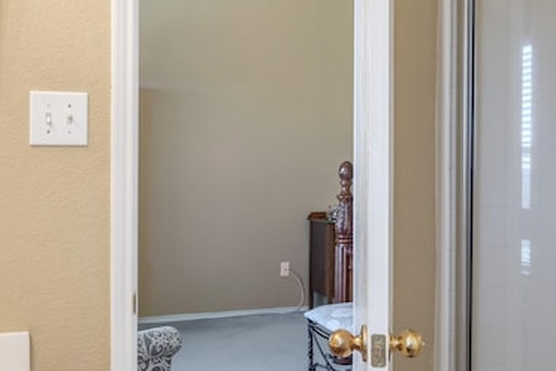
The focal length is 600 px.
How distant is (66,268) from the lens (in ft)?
4.37

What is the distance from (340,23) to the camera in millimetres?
4765

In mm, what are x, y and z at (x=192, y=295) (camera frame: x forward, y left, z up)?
(4417, 631, -806)

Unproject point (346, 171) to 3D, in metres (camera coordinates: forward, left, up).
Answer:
(3.88, -0.44, 0.09)

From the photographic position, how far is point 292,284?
467 cm

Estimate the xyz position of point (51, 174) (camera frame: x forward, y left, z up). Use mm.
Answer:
(1315, 494, 25)

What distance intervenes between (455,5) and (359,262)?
0.87 meters

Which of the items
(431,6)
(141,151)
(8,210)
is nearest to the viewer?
(8,210)

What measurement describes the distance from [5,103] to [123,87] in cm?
25

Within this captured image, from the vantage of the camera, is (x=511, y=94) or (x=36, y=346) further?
(x=511, y=94)

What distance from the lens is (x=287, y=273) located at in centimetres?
465

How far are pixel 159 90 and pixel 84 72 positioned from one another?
3.05 m

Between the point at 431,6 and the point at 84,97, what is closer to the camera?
the point at 84,97

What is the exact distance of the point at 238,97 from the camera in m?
4.51

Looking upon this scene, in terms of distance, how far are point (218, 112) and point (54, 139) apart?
3184 mm

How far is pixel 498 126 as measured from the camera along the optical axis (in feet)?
5.62

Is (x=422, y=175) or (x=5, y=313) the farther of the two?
(x=422, y=175)

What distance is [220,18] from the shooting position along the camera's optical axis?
4.45 metres

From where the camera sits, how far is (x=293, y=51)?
467 centimetres

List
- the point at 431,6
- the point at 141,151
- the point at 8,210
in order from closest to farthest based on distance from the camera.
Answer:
the point at 8,210 → the point at 431,6 → the point at 141,151

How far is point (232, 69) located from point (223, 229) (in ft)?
3.92

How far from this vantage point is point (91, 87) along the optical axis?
1.33 metres

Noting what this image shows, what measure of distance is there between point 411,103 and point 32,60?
953 millimetres
